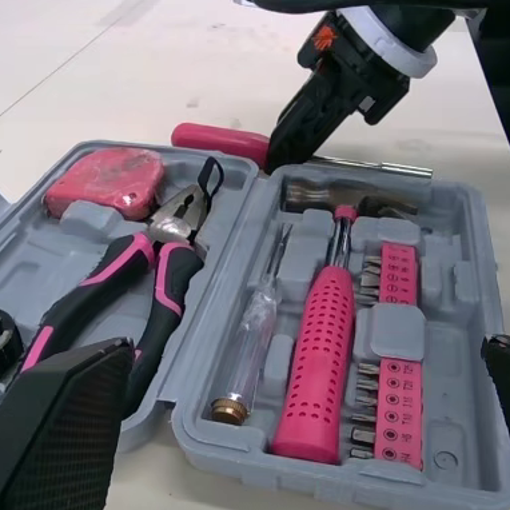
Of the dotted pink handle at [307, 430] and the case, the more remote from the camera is the case.
